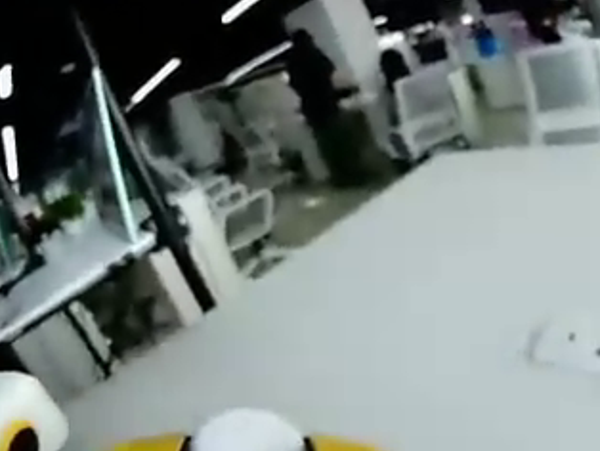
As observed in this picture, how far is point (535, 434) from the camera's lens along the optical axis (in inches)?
8.47

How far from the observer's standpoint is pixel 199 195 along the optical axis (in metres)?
1.95

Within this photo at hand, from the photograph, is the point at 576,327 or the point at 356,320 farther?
the point at 356,320

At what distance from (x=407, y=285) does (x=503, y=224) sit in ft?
0.58

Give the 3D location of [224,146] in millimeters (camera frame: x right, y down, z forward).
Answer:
(-906, -983, 4853)

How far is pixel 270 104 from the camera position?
4.66 metres

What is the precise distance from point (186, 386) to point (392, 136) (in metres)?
2.55

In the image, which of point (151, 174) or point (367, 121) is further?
point (367, 121)

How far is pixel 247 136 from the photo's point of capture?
4773 millimetres

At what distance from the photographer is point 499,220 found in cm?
52.7

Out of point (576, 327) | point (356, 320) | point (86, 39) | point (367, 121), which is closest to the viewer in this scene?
point (576, 327)

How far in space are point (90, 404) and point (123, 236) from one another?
0.24 metres

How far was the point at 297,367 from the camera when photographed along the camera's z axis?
15.44 inches

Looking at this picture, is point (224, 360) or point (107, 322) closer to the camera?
point (224, 360)

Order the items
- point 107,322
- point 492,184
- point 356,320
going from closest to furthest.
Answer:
point 356,320
point 492,184
point 107,322

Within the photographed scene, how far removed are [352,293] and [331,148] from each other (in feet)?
9.74

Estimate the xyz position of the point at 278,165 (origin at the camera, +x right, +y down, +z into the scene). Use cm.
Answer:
(-24.2, -69.2, 461.9)

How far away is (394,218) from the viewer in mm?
673

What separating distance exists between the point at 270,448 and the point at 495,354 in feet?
0.91

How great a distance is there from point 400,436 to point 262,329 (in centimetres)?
25.4

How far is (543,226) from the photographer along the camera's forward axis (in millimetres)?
461

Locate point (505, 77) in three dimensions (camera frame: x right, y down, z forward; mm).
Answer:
(2368, -1694, 3967)

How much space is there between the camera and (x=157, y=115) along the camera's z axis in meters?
4.56
